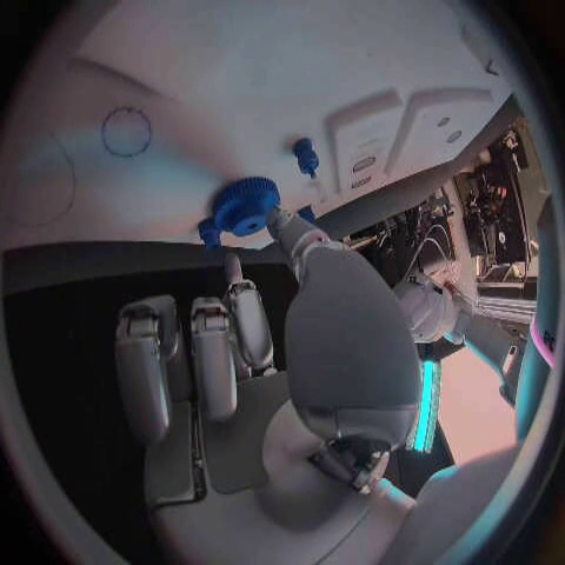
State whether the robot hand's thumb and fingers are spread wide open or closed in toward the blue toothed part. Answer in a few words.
closed in toward the part
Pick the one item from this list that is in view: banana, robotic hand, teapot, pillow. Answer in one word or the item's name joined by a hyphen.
robotic-hand
depth from camera for the point at (331, 132)
Answer in millimeters.
Looks like 87 mm.
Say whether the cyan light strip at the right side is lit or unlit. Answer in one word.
lit
What's the distance from my viewpoint to the point at (273, 174) (millimeters)?
Looks like 116 mm.
When you look at this picture and think about how far things are from the camera, which would you say is nearer, the point seen at (245, 206) or the point at (381, 227)?
The point seen at (245, 206) is closer to the camera.
